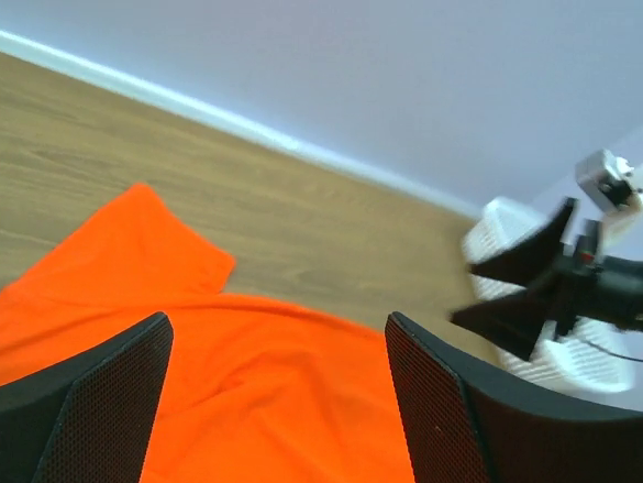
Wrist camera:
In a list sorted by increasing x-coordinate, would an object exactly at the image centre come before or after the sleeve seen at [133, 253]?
after
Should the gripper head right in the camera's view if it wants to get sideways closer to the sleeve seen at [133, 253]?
no
